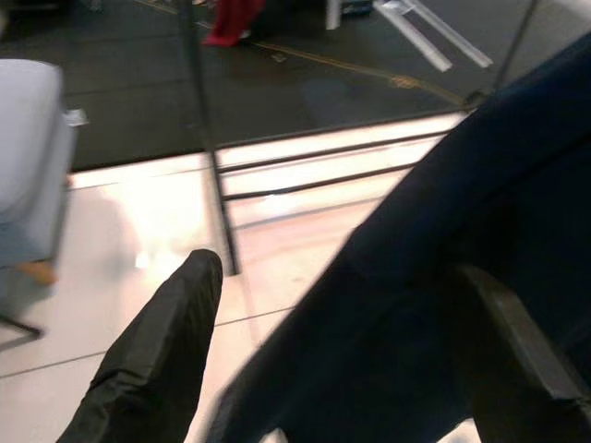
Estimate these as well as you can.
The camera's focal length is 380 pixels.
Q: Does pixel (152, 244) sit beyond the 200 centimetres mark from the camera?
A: No
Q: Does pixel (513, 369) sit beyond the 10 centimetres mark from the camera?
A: No
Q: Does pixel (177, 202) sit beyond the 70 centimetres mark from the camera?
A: Yes
